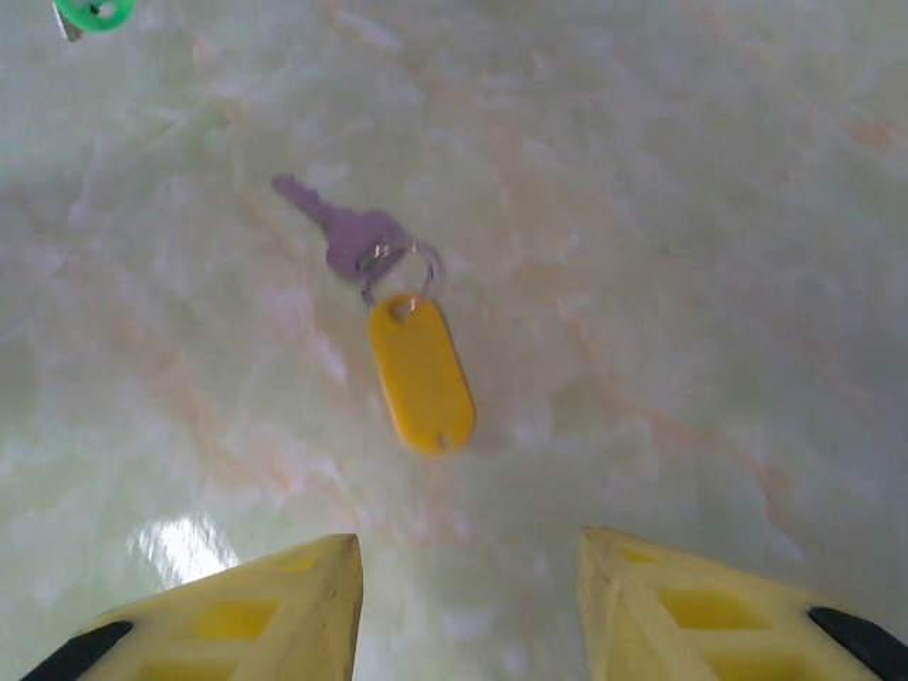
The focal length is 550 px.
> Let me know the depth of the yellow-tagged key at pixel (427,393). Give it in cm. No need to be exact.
16
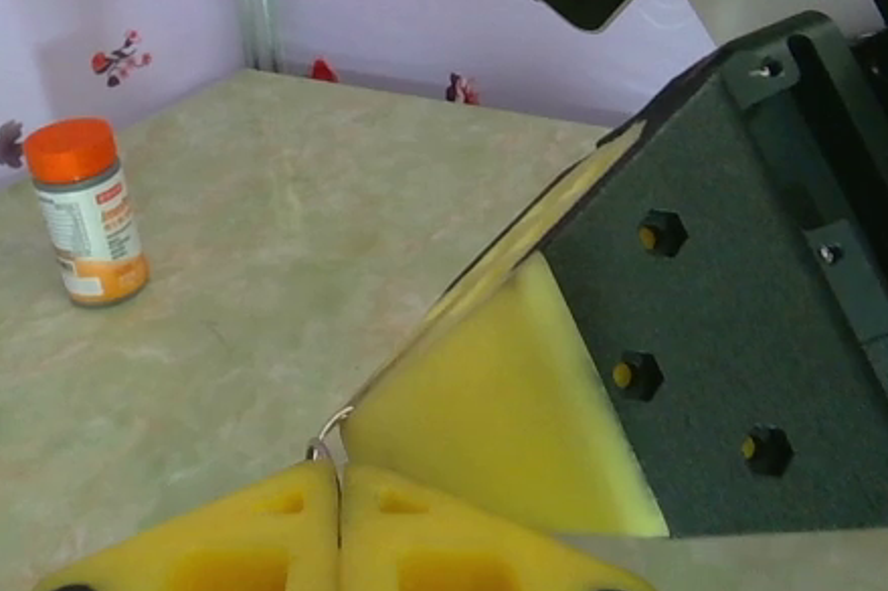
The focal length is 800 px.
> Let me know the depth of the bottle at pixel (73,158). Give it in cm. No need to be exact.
45
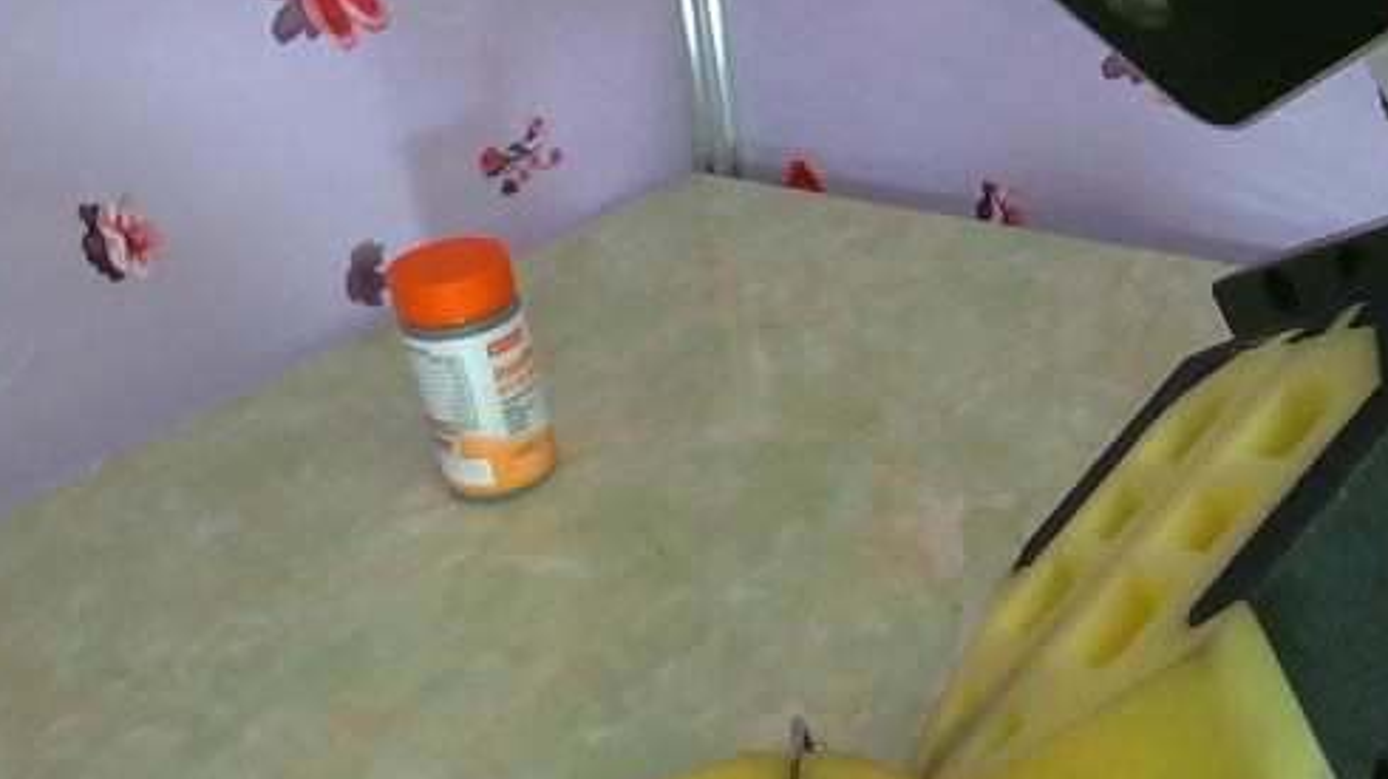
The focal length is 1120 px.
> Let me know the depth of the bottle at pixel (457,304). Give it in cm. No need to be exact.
46
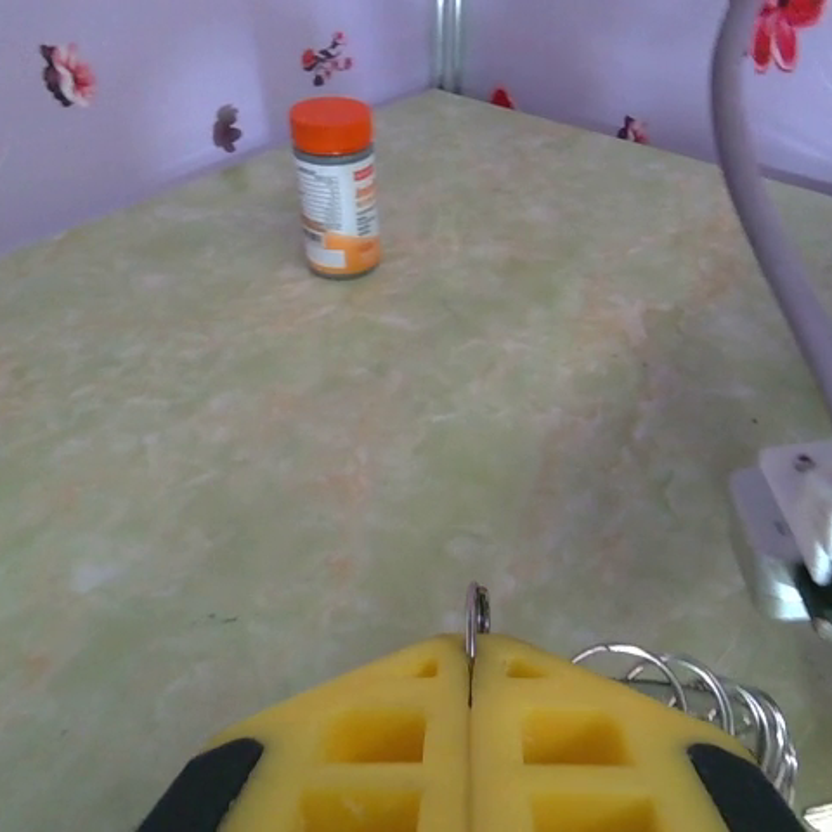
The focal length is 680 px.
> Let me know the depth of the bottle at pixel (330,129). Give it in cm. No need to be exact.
41
